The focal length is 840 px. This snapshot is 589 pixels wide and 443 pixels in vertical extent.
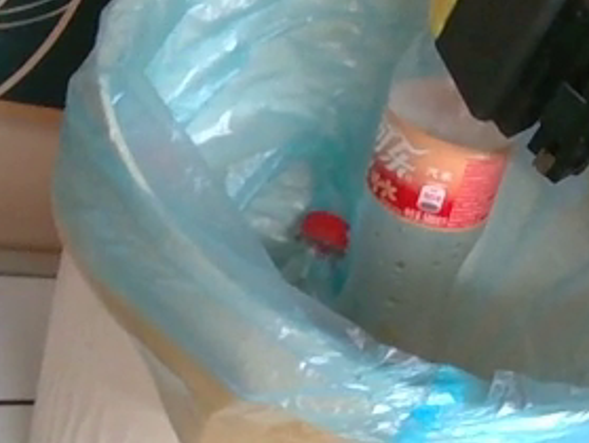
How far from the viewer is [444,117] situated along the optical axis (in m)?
0.356

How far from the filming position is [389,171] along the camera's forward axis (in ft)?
1.213

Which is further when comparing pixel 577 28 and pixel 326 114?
pixel 326 114

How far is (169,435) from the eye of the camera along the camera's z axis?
295 millimetres

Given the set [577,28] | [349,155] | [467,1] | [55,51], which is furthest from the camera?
[55,51]

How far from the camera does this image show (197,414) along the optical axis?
240 mm

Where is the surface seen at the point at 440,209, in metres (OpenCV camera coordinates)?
(0.065, -0.005, 0.367)

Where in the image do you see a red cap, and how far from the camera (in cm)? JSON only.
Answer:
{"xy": [319, 228], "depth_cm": 45.1}

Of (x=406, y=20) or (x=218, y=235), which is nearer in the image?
(x=218, y=235)

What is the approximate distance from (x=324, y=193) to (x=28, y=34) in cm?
19.8

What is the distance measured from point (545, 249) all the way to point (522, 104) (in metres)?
0.141

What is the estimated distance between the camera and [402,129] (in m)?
0.357

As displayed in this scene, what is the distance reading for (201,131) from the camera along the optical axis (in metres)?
0.411

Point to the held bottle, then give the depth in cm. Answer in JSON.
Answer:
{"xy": [440, 169], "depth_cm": 35.5}

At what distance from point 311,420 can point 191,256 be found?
0.190ft

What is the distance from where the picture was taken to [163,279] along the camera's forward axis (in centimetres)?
24.8

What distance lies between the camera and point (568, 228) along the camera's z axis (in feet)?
1.349

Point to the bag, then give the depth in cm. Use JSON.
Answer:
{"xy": [178, 161], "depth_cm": 26.6}

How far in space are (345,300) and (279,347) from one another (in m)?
0.201

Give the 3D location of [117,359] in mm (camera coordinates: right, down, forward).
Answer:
(-60, 48, 298)
